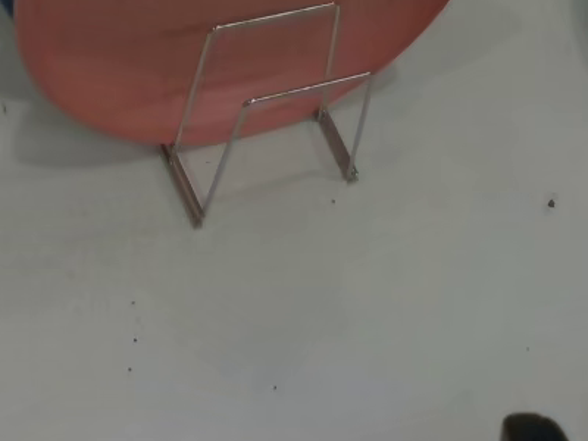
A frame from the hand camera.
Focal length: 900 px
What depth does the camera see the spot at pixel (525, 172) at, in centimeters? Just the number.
49.5
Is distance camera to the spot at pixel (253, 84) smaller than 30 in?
yes
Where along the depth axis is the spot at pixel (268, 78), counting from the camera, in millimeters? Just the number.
462
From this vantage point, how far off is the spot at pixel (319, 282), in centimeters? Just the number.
44.9
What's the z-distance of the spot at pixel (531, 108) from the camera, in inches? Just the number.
20.2
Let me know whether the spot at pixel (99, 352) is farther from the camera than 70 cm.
no
